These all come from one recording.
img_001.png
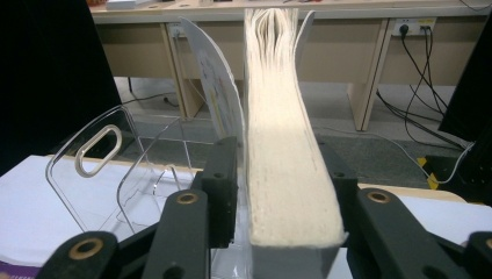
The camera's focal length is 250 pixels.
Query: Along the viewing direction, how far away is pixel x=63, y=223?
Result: approx. 37 cm
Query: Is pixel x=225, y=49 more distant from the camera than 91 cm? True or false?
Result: true
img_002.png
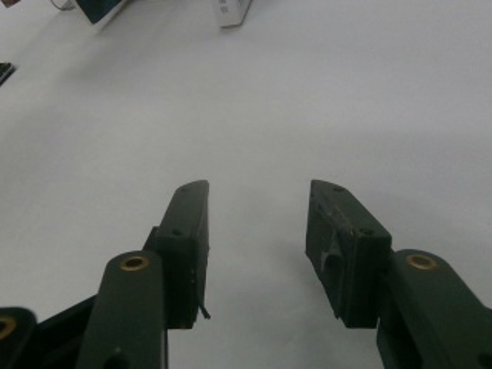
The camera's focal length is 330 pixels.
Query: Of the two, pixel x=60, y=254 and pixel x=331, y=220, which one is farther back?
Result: pixel x=60, y=254
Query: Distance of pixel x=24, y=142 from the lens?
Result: approx. 22 cm
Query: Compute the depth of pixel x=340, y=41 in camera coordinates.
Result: approx. 19 cm
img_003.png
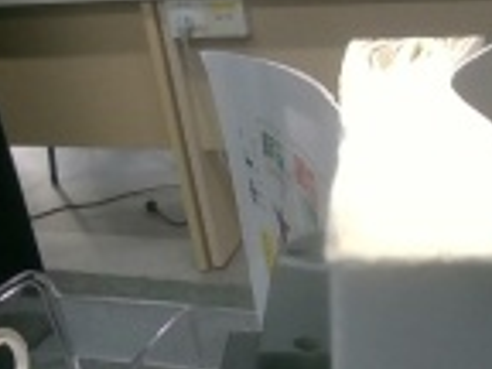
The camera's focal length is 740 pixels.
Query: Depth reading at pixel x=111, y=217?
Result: approx. 223 cm
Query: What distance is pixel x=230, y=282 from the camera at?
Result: approx. 182 cm
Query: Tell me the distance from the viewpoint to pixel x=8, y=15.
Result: approx. 175 cm
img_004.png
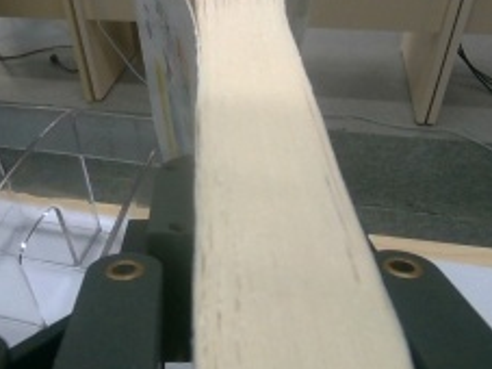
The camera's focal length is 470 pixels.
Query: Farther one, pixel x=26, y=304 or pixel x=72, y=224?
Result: pixel x=72, y=224
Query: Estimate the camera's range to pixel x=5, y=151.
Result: approx. 34 cm
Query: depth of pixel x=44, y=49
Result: approx. 208 cm
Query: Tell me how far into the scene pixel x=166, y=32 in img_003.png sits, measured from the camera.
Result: approx. 162 cm
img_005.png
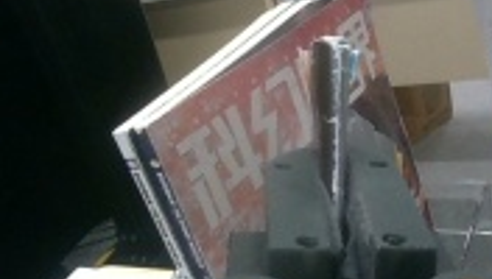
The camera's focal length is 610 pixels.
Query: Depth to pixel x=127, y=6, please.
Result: approx. 152 cm
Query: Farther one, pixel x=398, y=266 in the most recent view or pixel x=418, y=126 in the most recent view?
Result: pixel x=418, y=126 in the most recent view
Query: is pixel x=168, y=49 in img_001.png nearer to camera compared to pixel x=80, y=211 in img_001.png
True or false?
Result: false
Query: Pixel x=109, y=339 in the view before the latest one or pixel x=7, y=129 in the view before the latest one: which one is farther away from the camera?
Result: pixel x=7, y=129 in the view before the latest one
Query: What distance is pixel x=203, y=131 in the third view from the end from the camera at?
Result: approx. 172 cm
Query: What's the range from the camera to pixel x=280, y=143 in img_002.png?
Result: approx. 16 cm
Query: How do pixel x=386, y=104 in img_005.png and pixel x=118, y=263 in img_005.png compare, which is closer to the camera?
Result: pixel x=386, y=104 in img_005.png
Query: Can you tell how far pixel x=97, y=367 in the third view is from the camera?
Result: approx. 39 cm
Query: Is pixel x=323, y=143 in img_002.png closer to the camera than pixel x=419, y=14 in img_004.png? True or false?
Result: true
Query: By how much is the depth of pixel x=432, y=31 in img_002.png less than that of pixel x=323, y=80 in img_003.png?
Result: 138 cm
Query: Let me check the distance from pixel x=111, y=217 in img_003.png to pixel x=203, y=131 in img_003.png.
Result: approx. 63 cm
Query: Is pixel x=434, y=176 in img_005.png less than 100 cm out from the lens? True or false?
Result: false
